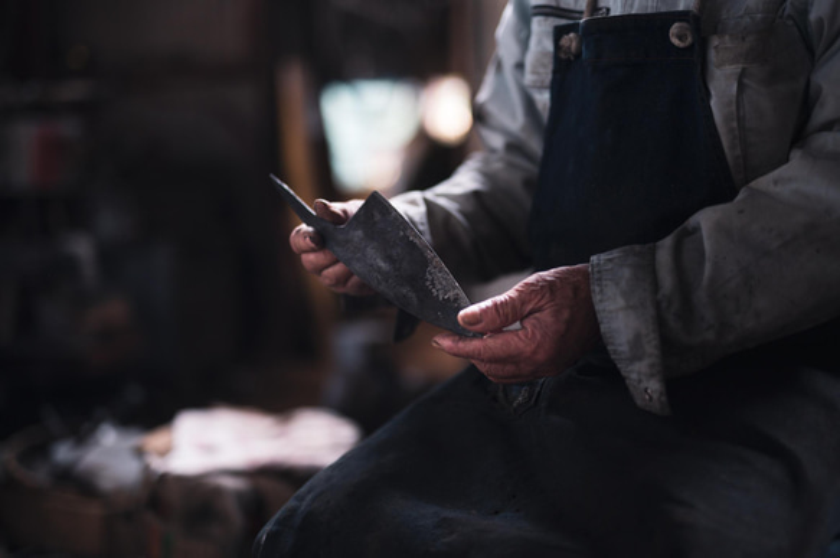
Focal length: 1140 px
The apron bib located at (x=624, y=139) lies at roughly 119.9 centimeters from the camera.
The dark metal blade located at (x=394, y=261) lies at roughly 115.7 centimeters from the camera.
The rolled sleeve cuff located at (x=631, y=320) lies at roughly 106.7 centimeters from the camera.
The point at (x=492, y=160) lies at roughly 146.3 centimeters from the camera.
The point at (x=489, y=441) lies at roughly 116.4 centimeters from the camera.
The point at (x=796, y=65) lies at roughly 114.9 centimeters from the camera.
